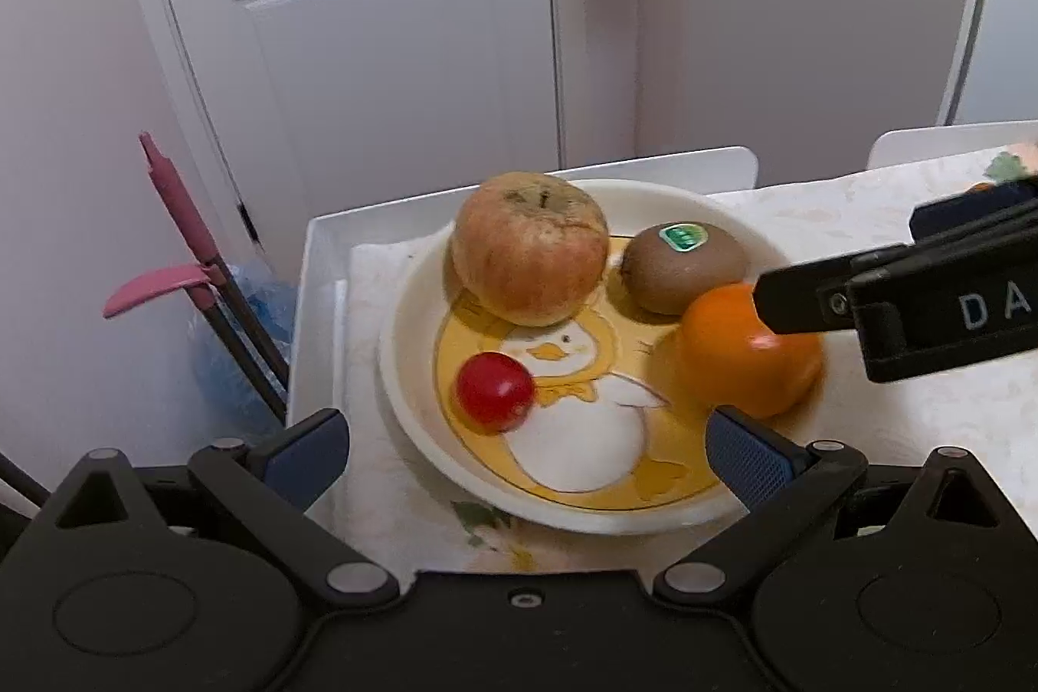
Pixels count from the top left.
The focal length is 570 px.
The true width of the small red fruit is 0.032 m.
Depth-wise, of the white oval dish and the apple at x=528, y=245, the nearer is the apple.
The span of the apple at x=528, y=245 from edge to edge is 0.067 m.
